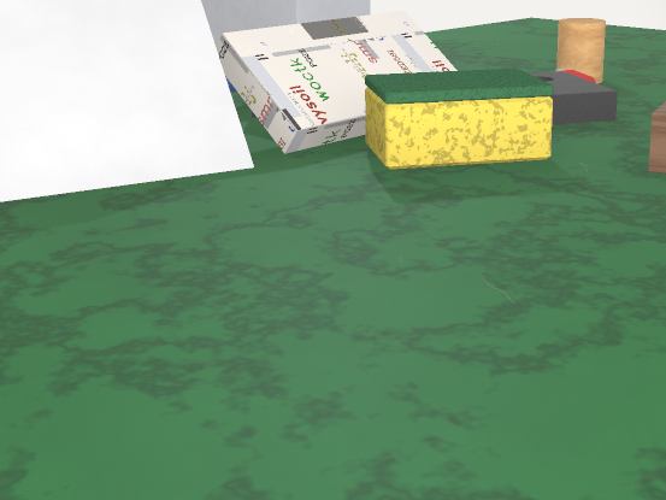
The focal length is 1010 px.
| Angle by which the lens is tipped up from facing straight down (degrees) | 71 |
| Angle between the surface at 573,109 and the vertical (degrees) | 0 |
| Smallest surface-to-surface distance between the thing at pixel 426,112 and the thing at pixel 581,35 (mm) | 183 |
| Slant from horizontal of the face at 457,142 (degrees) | 90 |
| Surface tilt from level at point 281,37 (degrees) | 37 |
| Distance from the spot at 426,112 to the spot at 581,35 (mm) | 272 |
